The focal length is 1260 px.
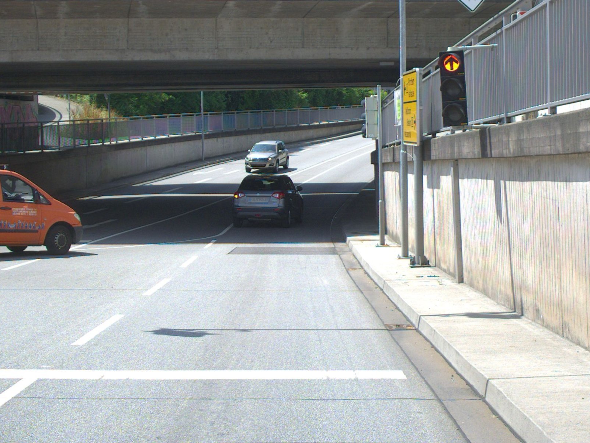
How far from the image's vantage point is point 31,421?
8390mm

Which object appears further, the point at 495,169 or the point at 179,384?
the point at 495,169

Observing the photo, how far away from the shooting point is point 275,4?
34.6m

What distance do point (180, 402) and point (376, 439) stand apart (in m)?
1.85

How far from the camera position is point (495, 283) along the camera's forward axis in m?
16.4

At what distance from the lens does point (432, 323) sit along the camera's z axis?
1378 cm

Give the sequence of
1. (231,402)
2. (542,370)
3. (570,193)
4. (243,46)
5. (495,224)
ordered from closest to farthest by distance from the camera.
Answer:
(231,402) → (542,370) → (570,193) → (495,224) → (243,46)

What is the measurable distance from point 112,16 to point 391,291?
19.3m

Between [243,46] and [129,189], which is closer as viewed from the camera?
[243,46]

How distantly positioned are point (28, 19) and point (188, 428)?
1133 inches

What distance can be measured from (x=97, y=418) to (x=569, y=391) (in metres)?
3.21

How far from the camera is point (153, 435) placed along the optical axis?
796 cm

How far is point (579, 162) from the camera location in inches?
430

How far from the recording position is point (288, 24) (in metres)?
36.3

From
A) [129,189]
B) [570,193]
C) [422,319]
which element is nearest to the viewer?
[570,193]

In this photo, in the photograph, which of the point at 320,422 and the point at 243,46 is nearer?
the point at 320,422

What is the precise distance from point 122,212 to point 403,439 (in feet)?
121

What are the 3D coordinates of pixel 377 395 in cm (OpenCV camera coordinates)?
(62, 129, 945)

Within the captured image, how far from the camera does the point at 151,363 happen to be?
11.0 m

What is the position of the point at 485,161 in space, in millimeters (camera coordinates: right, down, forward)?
(2491, -774, 16473)

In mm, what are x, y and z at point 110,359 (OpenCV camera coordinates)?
(-1670, 1237, 11460)

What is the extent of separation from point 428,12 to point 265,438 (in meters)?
29.9

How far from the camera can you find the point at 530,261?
13.5m
